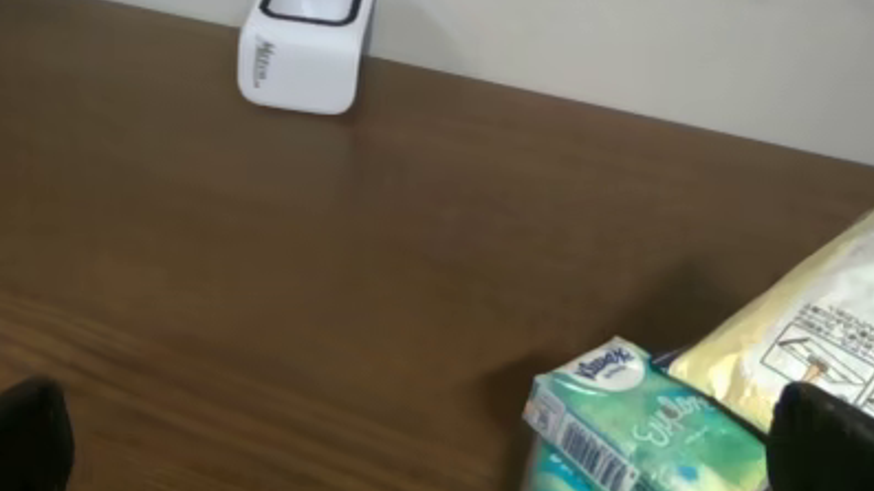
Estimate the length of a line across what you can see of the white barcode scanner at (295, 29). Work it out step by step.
Actual size ≈ 8.8 cm
Endpoints: (247, 20), (364, 44)
Size in the image = √((364 − 247)² + (44 − 20)²) = 119 px
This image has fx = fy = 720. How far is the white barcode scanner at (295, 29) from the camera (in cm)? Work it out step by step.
Distance from the camera = focal length × actual size / size in the image = 720 × 8.8 / 119 = 53.2 cm
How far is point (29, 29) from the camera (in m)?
0.625
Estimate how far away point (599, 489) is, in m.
0.246
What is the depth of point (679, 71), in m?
0.595
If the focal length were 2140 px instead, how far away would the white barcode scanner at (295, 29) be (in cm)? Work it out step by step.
Distance from the camera = focal length × actual size / size in the image = 2140 × 8.8 / 119 = 158.3 cm
